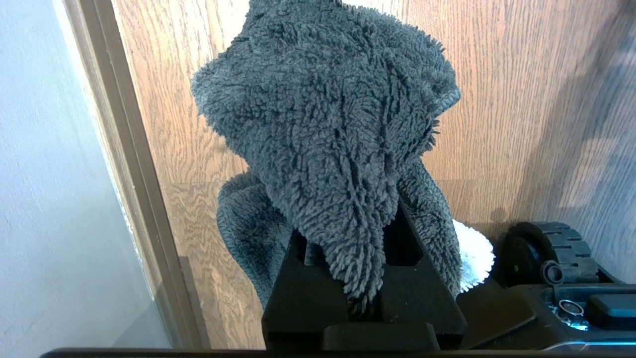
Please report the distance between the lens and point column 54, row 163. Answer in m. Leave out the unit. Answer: 0.334
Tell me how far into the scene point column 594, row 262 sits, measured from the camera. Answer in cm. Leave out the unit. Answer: 43.3
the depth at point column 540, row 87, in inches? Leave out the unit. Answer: 17.7
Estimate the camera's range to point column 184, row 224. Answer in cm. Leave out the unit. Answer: 54.7
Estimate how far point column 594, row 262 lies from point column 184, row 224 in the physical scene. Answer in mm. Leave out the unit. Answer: 606
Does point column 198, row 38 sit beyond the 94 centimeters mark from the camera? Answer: No
